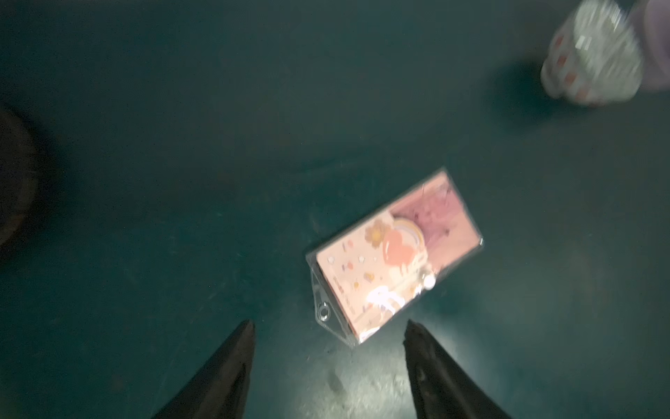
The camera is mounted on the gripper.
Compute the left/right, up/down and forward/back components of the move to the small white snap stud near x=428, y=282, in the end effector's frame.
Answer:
Right 9.4 centimetres, then down 7.9 centimetres, then forward 11.0 centimetres.
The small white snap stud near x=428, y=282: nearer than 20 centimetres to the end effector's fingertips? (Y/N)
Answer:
Y.
